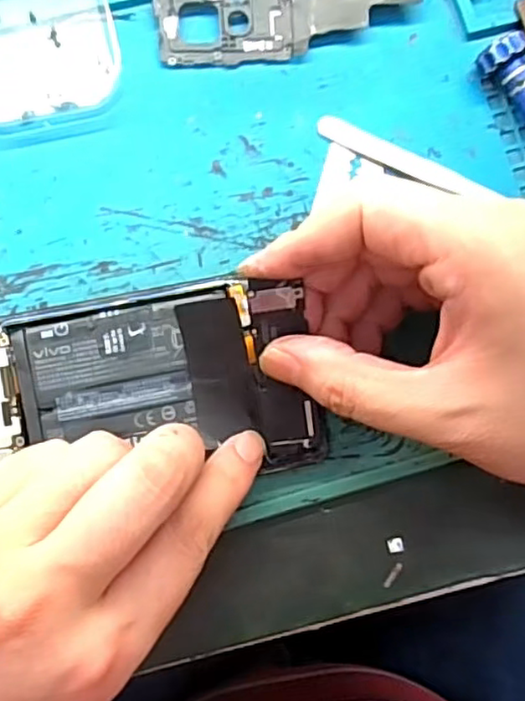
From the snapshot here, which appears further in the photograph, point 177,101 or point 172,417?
point 177,101

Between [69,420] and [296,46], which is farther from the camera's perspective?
[296,46]

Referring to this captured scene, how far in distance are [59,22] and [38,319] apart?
11.9 centimetres

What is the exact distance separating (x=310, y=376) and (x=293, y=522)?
0.064 metres

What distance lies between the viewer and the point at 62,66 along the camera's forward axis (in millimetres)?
247

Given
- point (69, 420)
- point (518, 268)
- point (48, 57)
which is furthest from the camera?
point (48, 57)

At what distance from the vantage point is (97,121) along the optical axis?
248 millimetres

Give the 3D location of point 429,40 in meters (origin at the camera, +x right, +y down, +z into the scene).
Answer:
(0.067, -0.126, 0.273)

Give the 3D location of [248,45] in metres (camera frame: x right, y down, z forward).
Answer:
(-0.007, -0.121, 0.259)

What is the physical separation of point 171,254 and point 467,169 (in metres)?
0.123

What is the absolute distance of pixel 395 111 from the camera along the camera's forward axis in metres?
0.267

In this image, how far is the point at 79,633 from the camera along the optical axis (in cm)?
16.1

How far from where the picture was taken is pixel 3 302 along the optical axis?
0.767 feet

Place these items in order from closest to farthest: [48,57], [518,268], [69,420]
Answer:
[518,268] < [69,420] < [48,57]

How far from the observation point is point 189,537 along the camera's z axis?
18.9cm

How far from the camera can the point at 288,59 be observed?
0.263 metres

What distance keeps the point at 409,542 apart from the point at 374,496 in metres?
0.021

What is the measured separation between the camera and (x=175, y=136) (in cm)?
25.2

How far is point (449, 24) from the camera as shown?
0.903 feet

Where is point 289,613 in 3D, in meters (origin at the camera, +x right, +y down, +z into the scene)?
(0.009, 0.096, 0.233)

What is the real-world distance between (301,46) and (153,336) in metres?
0.133

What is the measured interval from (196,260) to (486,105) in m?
0.135

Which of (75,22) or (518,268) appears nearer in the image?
(518,268)
